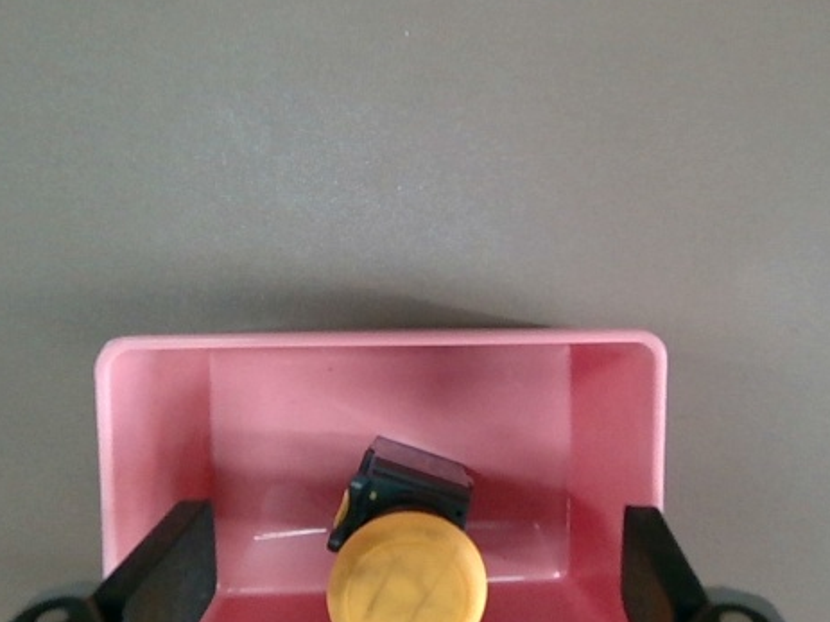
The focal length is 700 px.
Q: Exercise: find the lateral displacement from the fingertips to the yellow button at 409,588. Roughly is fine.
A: 4 millimeters to the left
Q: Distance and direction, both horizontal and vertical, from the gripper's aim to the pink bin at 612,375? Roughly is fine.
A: 55 millimeters to the right, then 21 millimeters up
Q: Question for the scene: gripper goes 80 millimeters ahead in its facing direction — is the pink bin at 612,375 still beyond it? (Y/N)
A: N
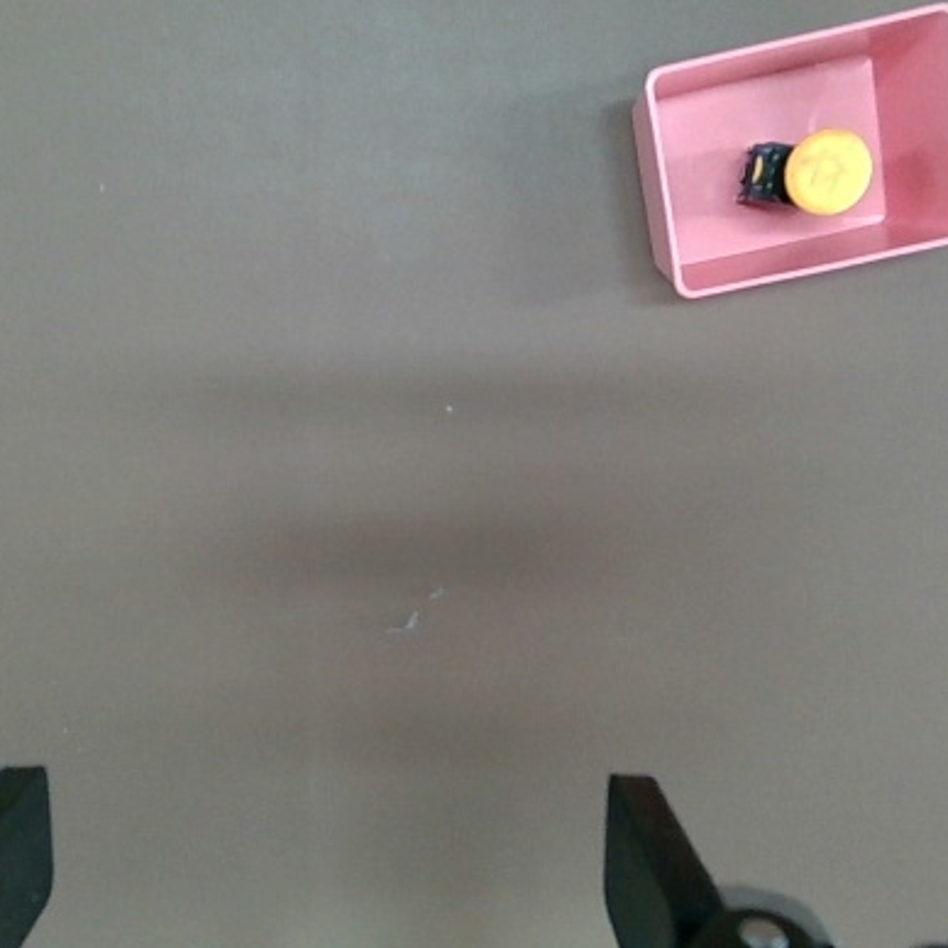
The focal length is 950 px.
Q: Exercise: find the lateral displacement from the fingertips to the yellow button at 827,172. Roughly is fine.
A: 212 millimeters to the right
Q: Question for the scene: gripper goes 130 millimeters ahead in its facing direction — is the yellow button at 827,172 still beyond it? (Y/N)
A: Y
